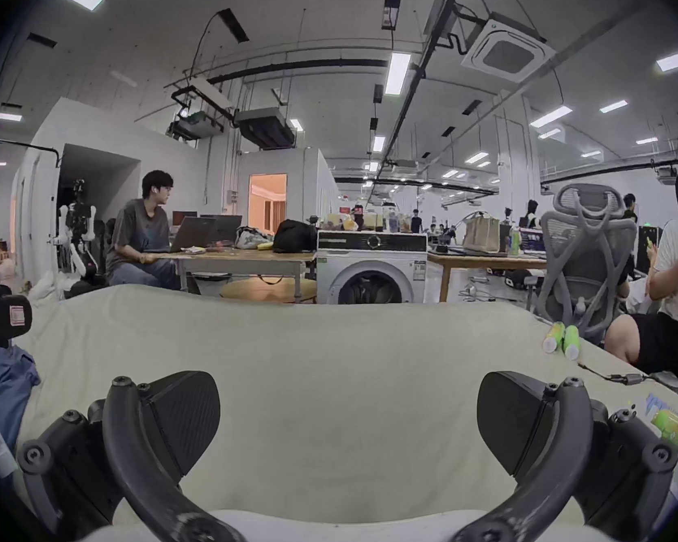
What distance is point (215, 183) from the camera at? About 5.22 m.
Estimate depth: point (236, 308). About 0.80 m.
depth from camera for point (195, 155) About 4.82 m.
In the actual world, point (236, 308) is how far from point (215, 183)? About 5.77 m.
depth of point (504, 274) About 3.83 m.
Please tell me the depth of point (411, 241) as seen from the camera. About 1.16 m.
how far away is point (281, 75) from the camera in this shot About 4.49 m.
